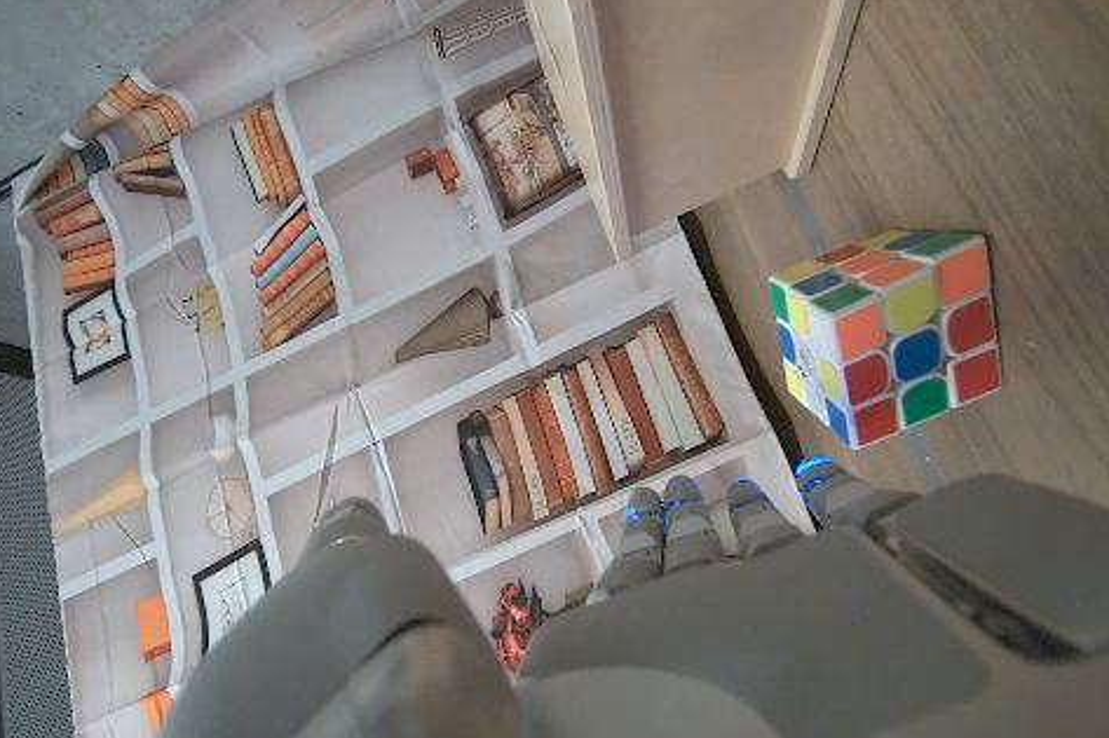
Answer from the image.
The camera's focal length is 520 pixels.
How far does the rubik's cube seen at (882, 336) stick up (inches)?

2

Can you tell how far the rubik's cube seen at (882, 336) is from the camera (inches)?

7

